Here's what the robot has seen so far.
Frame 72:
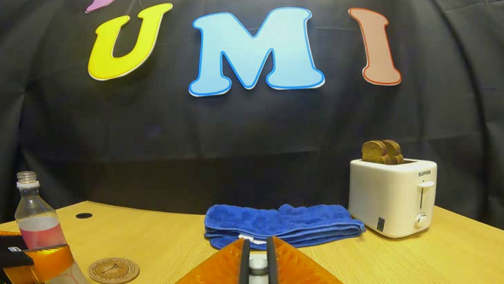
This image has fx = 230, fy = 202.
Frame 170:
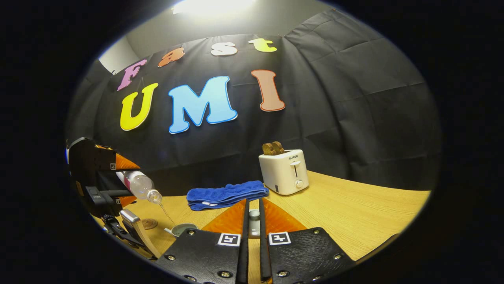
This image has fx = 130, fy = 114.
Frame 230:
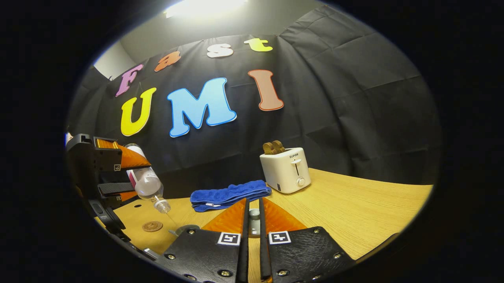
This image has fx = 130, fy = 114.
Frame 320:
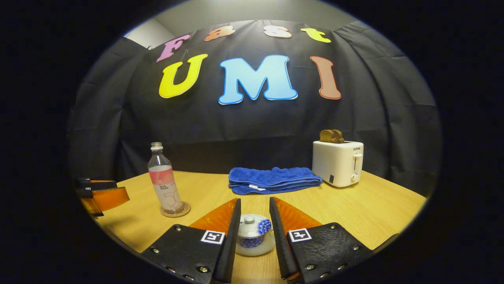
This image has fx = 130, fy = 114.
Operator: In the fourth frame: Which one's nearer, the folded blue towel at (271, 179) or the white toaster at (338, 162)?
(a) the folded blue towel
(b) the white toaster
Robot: (b)
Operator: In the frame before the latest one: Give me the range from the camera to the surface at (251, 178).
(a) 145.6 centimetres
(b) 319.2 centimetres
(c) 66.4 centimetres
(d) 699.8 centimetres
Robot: (c)
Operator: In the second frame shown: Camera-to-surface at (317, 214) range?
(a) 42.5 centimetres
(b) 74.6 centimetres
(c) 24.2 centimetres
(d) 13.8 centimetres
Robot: (c)
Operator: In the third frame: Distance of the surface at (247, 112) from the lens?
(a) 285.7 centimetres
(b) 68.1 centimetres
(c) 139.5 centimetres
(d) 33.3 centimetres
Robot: (b)
